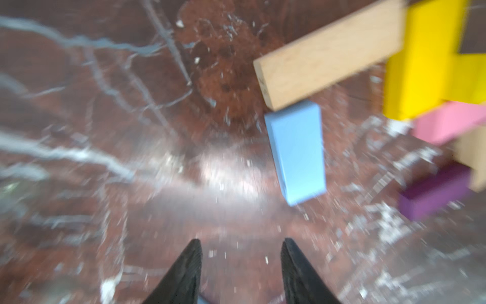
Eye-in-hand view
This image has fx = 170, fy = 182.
distance gripper fingertips→the light blue block at x=294, y=127 (cm)? Number only.
7.0
